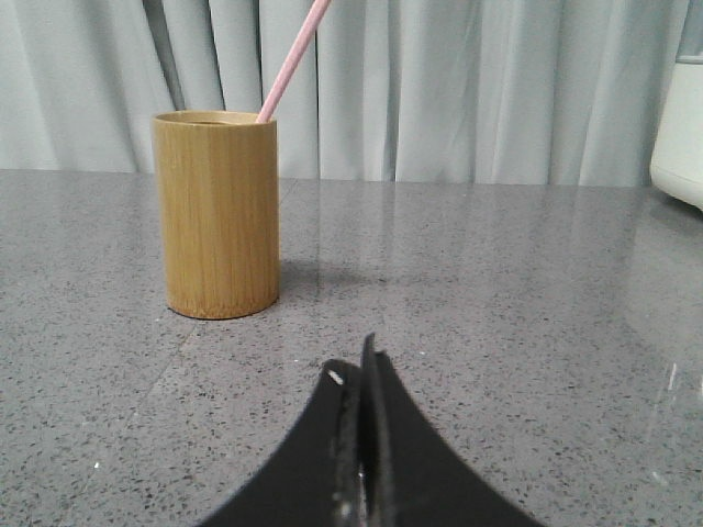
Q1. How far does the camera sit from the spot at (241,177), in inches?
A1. 13.3

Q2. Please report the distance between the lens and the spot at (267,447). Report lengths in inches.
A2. 9.9

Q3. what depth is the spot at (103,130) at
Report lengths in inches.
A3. 30.4

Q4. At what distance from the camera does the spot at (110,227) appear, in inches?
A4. 21.9

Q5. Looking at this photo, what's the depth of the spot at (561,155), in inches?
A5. 29.2

